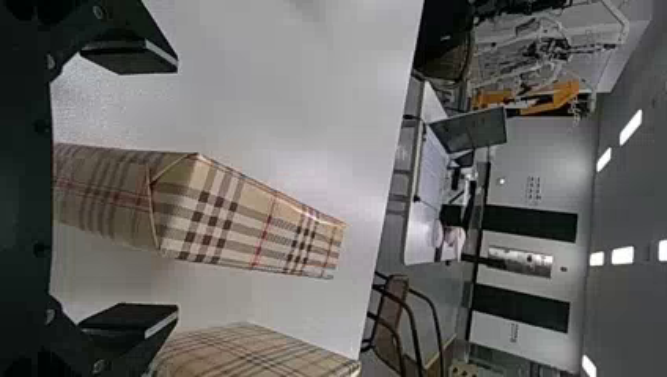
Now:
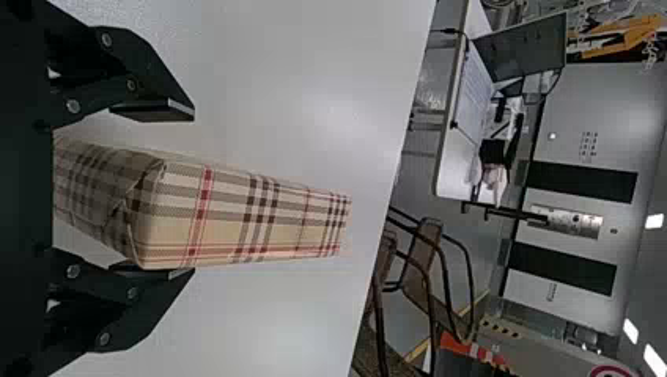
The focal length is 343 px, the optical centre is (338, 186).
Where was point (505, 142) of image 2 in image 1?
[462, 207]
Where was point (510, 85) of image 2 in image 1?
[463, 156]
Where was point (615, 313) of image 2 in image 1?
[573, 350]
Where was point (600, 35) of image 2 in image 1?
[533, 95]
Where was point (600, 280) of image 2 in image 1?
[556, 318]
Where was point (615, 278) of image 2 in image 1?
[570, 316]
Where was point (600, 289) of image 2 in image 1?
[557, 327]
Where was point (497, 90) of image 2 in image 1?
[452, 159]
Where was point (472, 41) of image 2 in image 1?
[428, 125]
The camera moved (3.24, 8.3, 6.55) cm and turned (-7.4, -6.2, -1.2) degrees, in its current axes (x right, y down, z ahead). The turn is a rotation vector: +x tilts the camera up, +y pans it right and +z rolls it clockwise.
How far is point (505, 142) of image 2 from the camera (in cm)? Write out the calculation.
Match in image 1: (462, 207)
Lens distortion: small
Without the rotation = (462, 207) rotated by (7.4, 6.2, 1.2) degrees = (506, 166)
Disparity in y = 166 − 142 = 24 px
Pixels from centre = 166 − 186 = -20 px
Depth = (focal length × move down − pixels from centre × move ahead) ÷ disparity = (343 × 8.3 − (-20) × 6.55) ÷ 24 = (2846.9 − (-131)) ÷ 24 = 2977.9 ÷ 24 = 124.1 cm
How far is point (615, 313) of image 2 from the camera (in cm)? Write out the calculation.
Match in image 1: (573, 350)
Lens distortion: small
Without the rotation = (573, 350) rotated by (7.4, 6.2, 1.2) degrees = (614, 315)
Disparity in y = 315 − 313 = 2 px, too small to triangulate
Depth ≈ 769.8 cm
